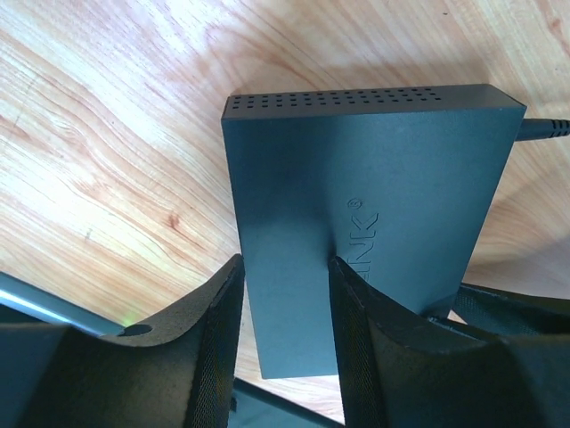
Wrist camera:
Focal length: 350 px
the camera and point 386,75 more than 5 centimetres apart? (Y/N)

Y.

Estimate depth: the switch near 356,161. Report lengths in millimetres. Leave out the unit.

119

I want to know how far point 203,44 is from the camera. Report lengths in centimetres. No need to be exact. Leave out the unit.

12

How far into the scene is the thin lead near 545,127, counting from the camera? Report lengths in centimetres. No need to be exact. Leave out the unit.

12

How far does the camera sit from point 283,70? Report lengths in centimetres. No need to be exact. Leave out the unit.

12

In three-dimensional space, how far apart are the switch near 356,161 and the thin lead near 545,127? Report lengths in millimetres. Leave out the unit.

70

